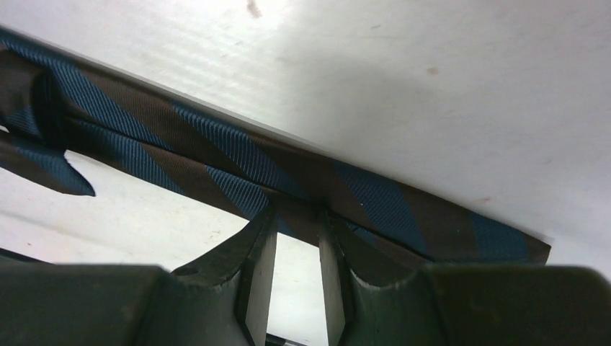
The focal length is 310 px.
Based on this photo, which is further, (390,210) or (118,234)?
(118,234)

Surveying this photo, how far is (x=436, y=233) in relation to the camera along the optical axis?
138 mm

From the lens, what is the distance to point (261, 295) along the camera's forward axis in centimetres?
9.8

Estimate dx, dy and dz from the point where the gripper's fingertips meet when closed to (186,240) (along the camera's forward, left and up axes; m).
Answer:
(0.055, 0.074, -0.026)

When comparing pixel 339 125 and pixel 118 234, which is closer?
pixel 339 125

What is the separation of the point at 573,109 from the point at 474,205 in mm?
50

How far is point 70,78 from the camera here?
0.113 meters

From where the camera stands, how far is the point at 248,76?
0.338 ft

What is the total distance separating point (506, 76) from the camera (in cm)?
8.7

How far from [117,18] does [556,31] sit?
0.402 feet

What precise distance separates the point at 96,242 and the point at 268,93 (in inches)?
8.34

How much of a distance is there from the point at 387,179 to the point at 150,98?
3.72 inches

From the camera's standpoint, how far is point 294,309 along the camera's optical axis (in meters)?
0.263

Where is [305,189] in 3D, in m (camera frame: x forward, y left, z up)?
(0.135, -0.001, -0.007)

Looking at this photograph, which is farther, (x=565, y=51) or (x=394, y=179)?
(x=394, y=179)

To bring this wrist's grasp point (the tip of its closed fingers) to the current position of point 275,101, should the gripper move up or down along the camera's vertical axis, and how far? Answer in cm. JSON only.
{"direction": "up", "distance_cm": 4.3}

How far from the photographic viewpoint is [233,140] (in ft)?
0.396

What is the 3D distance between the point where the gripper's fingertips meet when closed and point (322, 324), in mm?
175

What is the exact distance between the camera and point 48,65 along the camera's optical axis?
0.111m

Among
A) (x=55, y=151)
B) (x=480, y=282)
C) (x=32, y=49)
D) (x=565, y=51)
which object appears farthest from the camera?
(x=55, y=151)

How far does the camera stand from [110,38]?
10.2cm

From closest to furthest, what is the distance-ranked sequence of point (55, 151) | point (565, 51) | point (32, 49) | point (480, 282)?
point (480, 282), point (565, 51), point (32, 49), point (55, 151)

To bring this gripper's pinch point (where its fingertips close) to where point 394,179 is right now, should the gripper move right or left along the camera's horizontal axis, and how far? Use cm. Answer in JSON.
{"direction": "right", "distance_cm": 3.9}

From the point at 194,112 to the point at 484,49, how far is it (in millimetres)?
95

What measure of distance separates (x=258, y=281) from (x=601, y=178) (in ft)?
0.394

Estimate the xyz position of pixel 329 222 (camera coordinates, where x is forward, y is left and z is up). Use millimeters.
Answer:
(116, -10, -18)

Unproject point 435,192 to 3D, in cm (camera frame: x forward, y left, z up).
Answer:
(12.7, -5.4, -0.8)
